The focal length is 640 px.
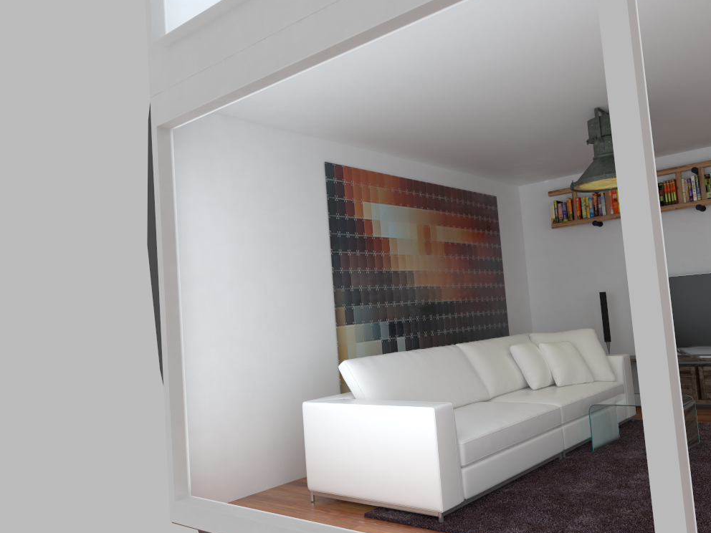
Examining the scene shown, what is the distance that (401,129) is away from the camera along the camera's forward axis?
489cm

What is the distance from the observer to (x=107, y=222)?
5.27 meters

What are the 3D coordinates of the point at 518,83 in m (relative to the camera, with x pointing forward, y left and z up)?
(4.08, -1.05, 1.18)

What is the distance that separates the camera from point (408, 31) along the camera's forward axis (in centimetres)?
321

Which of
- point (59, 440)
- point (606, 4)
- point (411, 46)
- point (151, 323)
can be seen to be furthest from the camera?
point (151, 323)

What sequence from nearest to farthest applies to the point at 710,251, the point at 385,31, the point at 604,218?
1. the point at 385,31
2. the point at 710,251
3. the point at 604,218

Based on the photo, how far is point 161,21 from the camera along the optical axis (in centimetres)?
373

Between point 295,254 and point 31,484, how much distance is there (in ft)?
7.70

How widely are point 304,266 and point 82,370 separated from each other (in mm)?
1902

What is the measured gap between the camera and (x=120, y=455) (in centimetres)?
485

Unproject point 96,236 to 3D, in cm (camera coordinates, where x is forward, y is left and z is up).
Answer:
(519, 212, 25)

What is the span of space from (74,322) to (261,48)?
285 centimetres

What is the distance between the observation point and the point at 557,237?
724cm

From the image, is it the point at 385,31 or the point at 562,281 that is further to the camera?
the point at 562,281

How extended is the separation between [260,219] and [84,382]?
1913mm

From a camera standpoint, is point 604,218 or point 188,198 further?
point 604,218

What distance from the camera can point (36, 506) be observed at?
4201 millimetres

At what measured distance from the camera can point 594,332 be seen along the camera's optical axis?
568 centimetres

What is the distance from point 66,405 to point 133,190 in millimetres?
1881

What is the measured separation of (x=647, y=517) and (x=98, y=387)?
389 centimetres

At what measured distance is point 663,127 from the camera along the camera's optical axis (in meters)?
5.41

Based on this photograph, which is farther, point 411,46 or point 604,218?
point 604,218

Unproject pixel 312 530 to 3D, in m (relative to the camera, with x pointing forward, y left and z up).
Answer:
(2.79, 0.19, -1.16)
